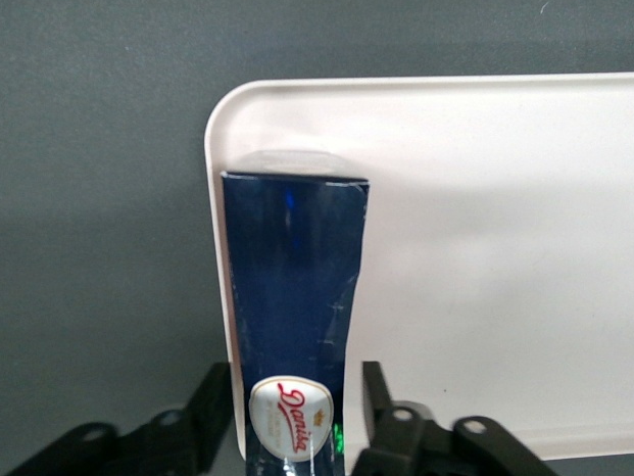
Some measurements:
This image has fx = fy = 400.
Q: Which has the lower depth value, pixel (453,203) or pixel (234,208)? Tell me briefly.
A: Going with pixel (234,208).
Q: Which has the larger distance to the camera, pixel (378,339) or pixel (256,159)? Answer in a sentence.
A: My answer is pixel (378,339).
Q: Can you tell how far pixel (301,399) is from the camera in m? Roughly is fine. Answer in a sentence.
A: I'd estimate 0.14 m.
Q: Need depth of the tray near (482,262) from the camera. [m] Roughly is fine. Tell me briefly.
A: 0.25 m.
Q: Report the point-to-point distance between pixel (301,399) and the tray near (482,262). [m] Roughly is fine. Tell me briefly.
A: About 0.16 m, straight-line.
Q: How far would I have to move to get from pixel (234,208) to pixel (453,203) in a straight line in m? Roughly is fine. Answer in a sentence.
A: They're about 0.16 m apart.
Q: Find the distance between pixel (403,434) and the camera. [m] Roughly is fine. Tell me briefly.
A: Looks like 0.10 m.
Q: From this vantage point, how far off is pixel (428,312) in m? Roughly is fine. Answer in a sentence.
A: I'd estimate 0.26 m.
